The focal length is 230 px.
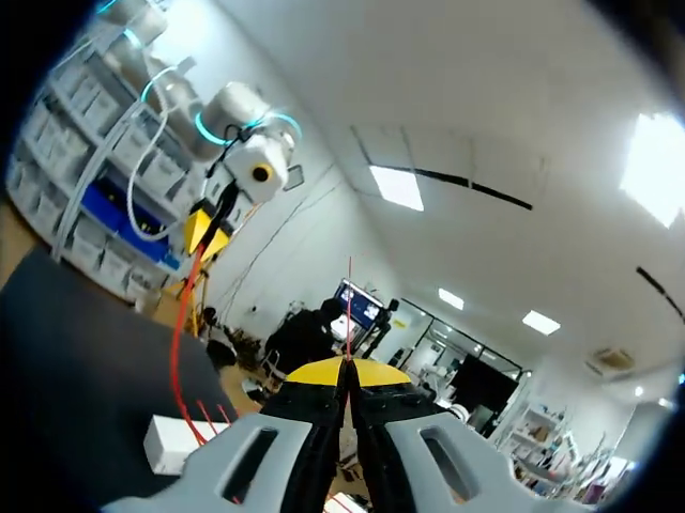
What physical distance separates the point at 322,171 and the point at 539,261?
2.772 meters

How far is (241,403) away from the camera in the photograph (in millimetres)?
1419

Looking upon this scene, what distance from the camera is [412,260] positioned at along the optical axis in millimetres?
4155

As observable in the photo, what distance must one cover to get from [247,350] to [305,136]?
2619 mm

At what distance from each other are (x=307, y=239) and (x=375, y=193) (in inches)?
43.92

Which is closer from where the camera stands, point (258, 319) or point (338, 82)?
point (338, 82)

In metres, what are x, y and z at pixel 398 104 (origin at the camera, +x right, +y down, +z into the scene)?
(0.393, -1.239, 1.427)

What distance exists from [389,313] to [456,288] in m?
1.453

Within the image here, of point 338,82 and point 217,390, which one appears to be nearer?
point 217,390

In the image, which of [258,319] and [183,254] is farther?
[258,319]

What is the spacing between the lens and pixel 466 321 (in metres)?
4.898

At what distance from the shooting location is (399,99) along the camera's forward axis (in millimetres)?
1381

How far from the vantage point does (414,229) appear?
3095mm

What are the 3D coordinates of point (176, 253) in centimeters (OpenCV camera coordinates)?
(-149.2, -6.8, 153.3)

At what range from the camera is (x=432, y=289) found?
187.50 inches

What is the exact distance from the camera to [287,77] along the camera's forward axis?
1712 millimetres

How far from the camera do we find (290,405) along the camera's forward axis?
0.193 ft
